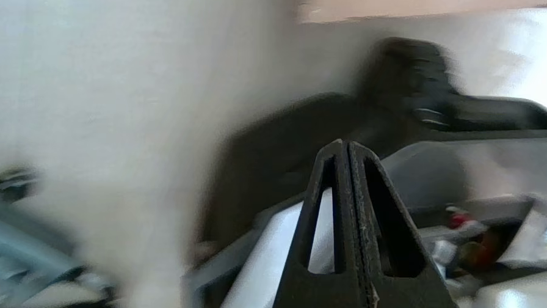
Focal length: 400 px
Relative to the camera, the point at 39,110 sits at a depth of 57.6 cm.
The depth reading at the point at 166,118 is 61.5 cm.
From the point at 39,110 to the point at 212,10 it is 27.5 cm.
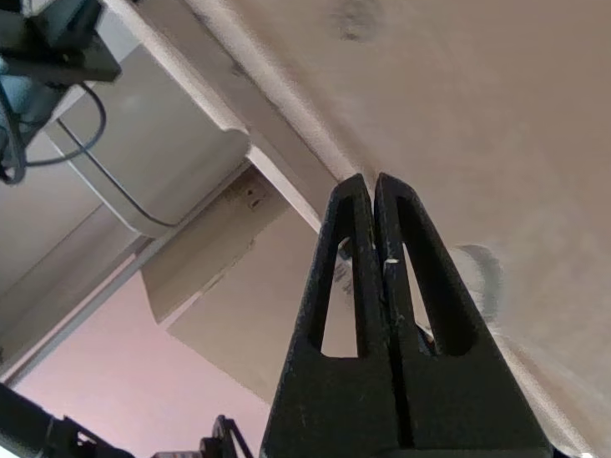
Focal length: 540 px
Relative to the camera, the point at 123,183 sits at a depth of 83.3 cm.
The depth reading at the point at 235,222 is 97.2 cm.
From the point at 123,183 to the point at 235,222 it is 21.7 cm.
